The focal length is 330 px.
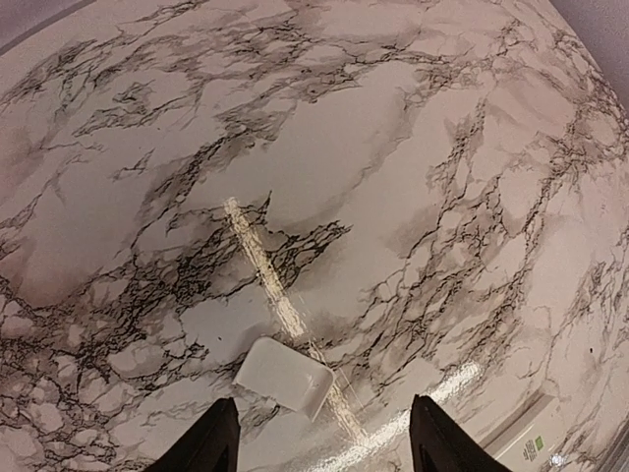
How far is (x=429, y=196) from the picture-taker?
240 millimetres

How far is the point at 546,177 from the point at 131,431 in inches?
16.21

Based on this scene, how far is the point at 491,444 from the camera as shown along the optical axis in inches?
8.30

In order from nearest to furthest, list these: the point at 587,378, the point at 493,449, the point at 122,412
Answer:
1. the point at 122,412
2. the point at 493,449
3. the point at 587,378

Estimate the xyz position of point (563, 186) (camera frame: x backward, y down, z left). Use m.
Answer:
(-0.279, -0.059, -0.253)

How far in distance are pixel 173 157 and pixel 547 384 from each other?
1.185 feet

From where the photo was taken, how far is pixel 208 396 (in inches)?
7.28

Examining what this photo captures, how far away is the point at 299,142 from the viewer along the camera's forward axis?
0.228m

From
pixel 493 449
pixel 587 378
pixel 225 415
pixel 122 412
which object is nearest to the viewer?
pixel 225 415

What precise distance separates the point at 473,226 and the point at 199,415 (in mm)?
240

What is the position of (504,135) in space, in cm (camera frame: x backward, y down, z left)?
(-27.1, -10.3, -17.5)

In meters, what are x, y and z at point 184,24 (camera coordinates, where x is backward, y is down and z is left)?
(-0.230, -0.191, 0.119)

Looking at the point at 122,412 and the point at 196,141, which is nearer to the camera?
the point at 122,412

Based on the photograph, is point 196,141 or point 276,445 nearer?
point 276,445

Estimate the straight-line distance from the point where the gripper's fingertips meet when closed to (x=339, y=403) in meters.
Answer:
0.119

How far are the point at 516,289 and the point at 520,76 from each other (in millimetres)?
244

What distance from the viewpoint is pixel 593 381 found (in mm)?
247

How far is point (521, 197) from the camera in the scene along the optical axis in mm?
261

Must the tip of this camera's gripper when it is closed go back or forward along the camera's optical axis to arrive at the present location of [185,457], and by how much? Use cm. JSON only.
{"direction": "back", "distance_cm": 3.4}

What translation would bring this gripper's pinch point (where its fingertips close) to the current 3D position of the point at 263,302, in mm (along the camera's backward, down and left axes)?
(-110, -16, 37)

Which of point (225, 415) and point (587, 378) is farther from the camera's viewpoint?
point (587, 378)

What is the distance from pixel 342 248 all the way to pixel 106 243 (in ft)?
0.522

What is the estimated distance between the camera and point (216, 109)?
0.723 ft

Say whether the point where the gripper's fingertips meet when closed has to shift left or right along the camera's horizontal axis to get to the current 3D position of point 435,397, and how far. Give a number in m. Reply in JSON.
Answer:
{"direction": "right", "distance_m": 0.082}

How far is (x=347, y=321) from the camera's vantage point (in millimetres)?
211

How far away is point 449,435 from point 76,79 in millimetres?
328

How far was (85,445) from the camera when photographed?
0.159 meters
